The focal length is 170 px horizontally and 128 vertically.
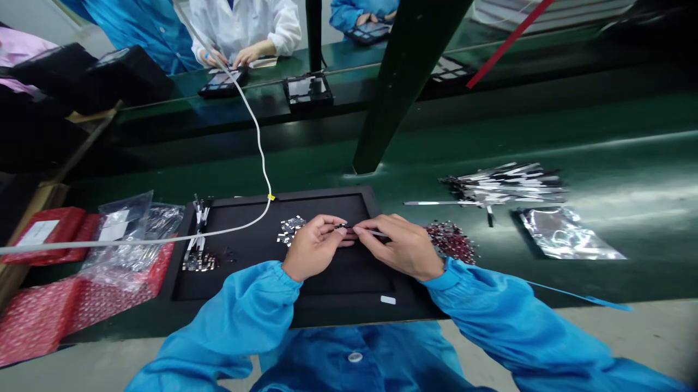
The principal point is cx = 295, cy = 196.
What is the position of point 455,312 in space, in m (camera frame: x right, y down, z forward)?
(0.206, 0.199, 0.222)

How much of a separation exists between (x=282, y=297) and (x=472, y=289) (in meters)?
0.237

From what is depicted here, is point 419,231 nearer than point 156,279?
Yes

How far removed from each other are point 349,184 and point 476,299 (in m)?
0.295

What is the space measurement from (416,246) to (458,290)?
9.4cm

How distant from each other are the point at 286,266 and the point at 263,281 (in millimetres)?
38

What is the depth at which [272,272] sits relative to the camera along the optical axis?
0.784ft

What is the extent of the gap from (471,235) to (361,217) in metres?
0.199

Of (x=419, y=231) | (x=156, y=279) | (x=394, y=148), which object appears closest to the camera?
(x=419, y=231)

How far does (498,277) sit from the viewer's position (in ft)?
0.698

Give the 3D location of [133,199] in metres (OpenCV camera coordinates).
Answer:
(-0.435, 0.009, 0.456)

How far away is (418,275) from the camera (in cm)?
22.5

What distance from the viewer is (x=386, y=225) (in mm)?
230

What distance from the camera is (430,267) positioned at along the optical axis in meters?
0.218

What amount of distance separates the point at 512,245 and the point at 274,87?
137.3 centimetres

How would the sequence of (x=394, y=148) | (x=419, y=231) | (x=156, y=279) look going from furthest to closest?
1. (x=394, y=148)
2. (x=156, y=279)
3. (x=419, y=231)

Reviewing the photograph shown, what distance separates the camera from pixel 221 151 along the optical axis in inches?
39.11

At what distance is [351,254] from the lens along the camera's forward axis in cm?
28.9

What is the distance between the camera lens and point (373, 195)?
35.9 cm

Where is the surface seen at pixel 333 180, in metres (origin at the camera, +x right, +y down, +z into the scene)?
(0.086, -0.054, 0.407)

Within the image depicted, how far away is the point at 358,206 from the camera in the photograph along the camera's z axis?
35.8cm

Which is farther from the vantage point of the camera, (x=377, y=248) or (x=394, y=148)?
(x=394, y=148)
